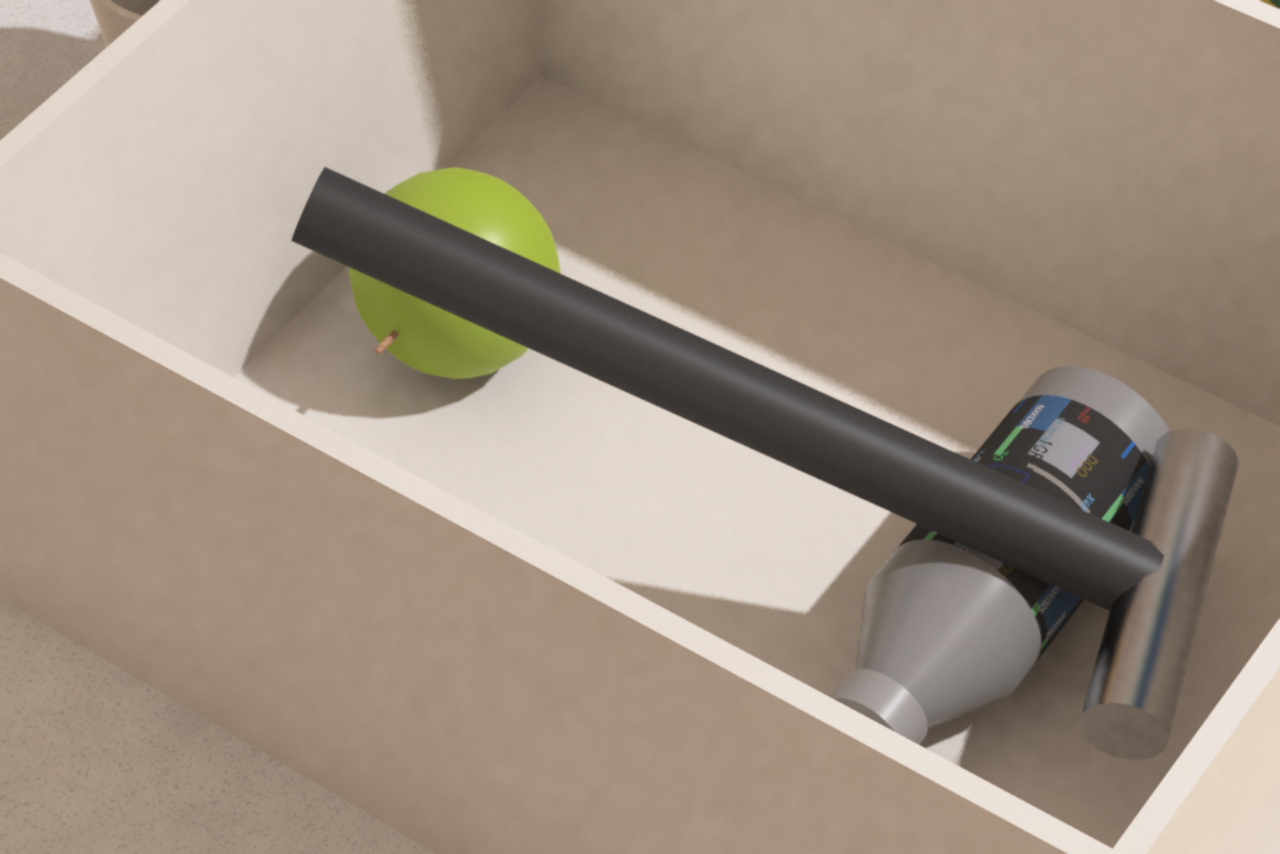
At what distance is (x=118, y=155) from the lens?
1.084 meters

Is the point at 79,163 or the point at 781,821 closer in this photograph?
the point at 781,821

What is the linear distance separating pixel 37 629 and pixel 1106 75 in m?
0.383

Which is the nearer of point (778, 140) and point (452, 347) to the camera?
point (452, 347)

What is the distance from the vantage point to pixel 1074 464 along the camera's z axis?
1103 mm

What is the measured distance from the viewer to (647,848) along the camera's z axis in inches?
39.30

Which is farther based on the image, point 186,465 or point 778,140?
point 778,140

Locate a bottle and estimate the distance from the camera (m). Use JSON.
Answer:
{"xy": [976, 605], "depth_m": 1.069}

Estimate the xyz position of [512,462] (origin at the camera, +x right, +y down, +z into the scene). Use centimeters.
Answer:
(-4.2, 1.2, 117.7)

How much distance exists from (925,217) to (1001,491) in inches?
7.09

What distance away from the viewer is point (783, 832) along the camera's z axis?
948mm

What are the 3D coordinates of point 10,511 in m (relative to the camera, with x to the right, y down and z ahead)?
(-0.195, 0.026, 1.100)

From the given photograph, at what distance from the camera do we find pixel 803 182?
1248 millimetres

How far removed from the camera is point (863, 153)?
1219 mm

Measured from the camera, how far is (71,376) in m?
1.018

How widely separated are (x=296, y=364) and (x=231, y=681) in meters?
0.157

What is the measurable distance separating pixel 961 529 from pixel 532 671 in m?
0.162

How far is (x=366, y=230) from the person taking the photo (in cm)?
105.3
